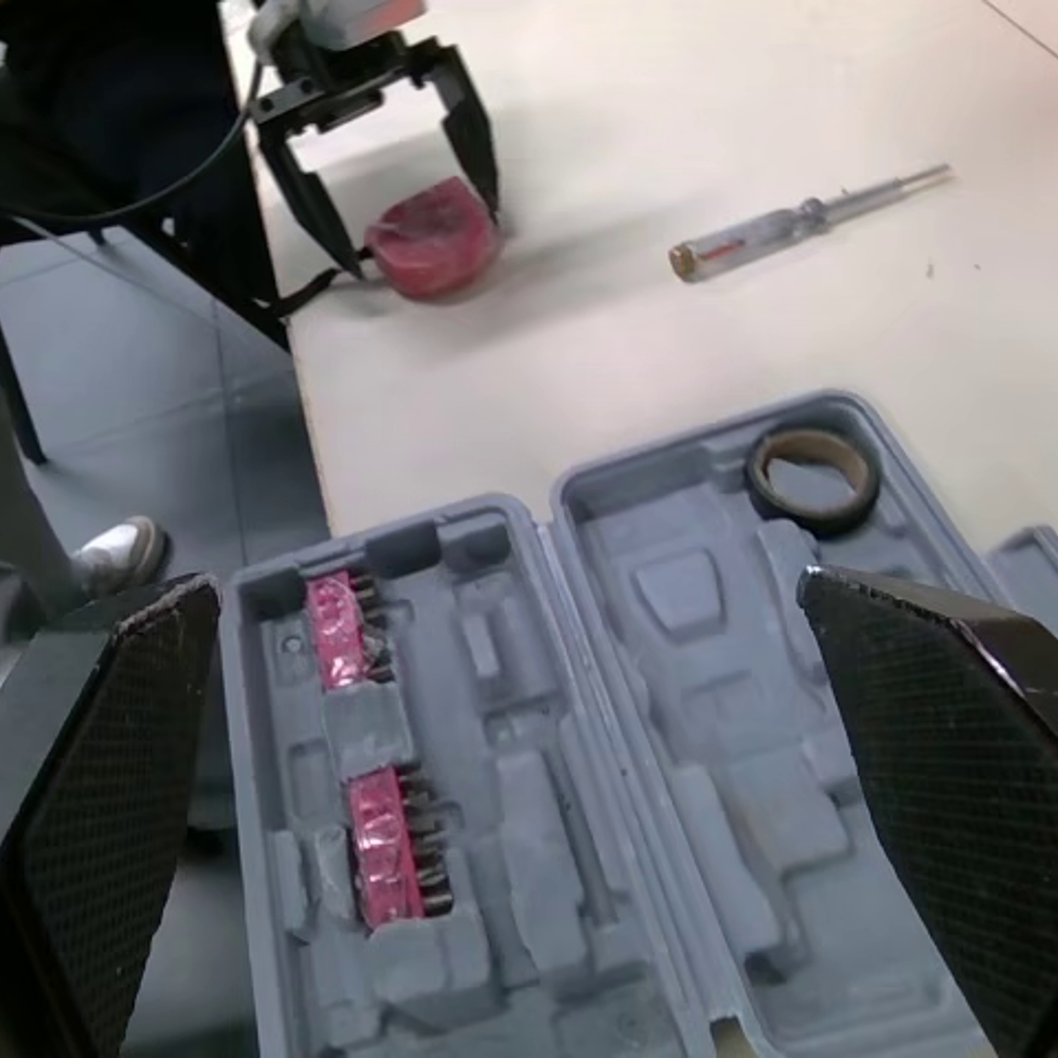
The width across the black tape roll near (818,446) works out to 0.045 m.
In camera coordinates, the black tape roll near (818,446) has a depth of 0.316 m.
